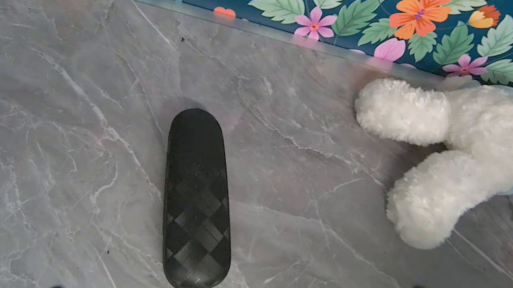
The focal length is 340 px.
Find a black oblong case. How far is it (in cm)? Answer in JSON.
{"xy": [197, 249], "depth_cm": 29.6}
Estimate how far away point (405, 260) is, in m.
0.368
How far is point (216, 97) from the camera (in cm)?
41.4
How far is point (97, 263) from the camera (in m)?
0.304
